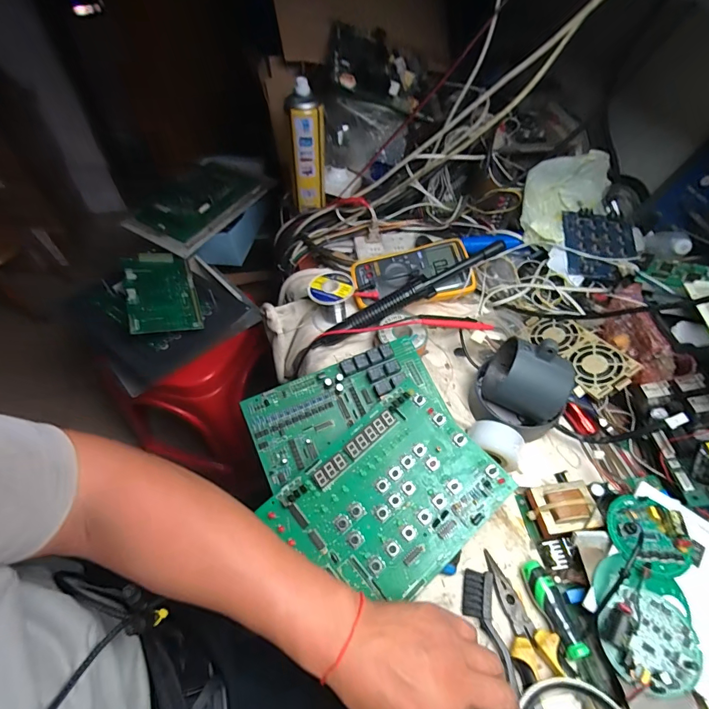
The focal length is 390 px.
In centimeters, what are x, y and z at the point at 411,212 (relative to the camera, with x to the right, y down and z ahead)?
(10.0, -24.9, 68.7)

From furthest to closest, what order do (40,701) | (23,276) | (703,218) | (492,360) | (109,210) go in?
1. (109,210)
2. (23,276)
3. (703,218)
4. (492,360)
5. (40,701)

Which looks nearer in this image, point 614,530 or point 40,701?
point 40,701

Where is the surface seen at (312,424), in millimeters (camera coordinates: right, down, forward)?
(-49, 83, 462)

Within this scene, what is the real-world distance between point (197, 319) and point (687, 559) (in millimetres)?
737

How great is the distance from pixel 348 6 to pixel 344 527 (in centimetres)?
92.5

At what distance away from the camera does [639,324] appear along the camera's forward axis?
47.2 centimetres

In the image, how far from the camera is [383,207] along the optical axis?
0.702m

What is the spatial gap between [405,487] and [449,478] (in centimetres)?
4.7

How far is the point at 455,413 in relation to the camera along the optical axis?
495mm

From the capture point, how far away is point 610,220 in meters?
0.600

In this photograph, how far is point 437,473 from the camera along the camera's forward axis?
406 mm

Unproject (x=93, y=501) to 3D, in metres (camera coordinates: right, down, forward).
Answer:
(-0.185, 0.104, 0.278)

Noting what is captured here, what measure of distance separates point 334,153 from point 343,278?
375 millimetres

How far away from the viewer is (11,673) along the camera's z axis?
9.68 inches

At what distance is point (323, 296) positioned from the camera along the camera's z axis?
53.2cm

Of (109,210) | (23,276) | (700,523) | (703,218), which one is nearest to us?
(700,523)

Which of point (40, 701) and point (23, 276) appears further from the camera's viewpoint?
point (23, 276)

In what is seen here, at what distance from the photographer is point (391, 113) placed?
0.727 meters

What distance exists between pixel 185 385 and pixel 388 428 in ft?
1.627

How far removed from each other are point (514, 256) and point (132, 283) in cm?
67.5

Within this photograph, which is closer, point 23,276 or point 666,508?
point 666,508

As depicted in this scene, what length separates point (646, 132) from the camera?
660mm
